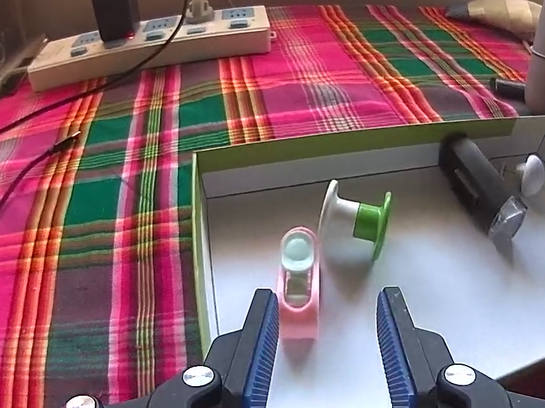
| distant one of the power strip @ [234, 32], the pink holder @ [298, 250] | power strip |
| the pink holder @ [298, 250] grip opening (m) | 0.017 |
